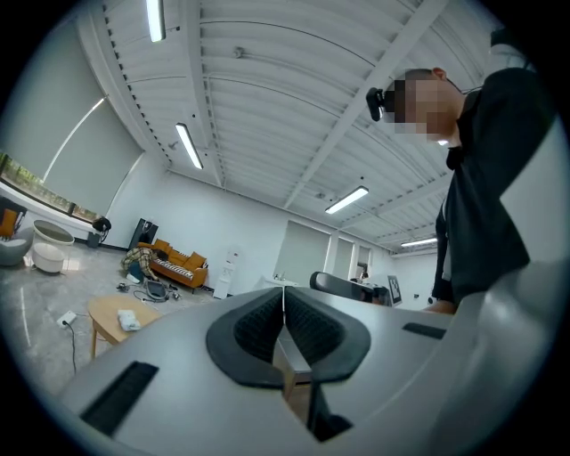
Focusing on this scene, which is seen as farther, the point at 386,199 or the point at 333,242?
the point at 333,242

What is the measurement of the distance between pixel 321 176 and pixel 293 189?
2.693 ft

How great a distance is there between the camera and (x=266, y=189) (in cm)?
335.5

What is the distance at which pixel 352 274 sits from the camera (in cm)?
403.3

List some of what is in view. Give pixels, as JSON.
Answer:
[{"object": "pale wipes pack", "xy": [129, 319]}]

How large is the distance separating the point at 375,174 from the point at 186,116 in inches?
131.91

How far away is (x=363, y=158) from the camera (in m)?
1.720

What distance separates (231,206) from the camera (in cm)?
351.0

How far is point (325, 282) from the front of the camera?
163 millimetres

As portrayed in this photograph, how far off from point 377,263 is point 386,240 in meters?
1.023

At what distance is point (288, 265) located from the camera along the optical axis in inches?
139.17

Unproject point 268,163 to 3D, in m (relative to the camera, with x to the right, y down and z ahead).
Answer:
(-0.294, -1.163, 2.433)

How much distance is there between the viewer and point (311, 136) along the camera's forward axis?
1677 millimetres

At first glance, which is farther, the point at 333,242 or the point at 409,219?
the point at 333,242

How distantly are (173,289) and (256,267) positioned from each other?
193.4 centimetres

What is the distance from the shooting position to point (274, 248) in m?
3.537

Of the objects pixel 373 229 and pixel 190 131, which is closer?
pixel 190 131

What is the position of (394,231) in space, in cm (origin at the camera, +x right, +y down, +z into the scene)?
(343.0, 22.0, 345.2)
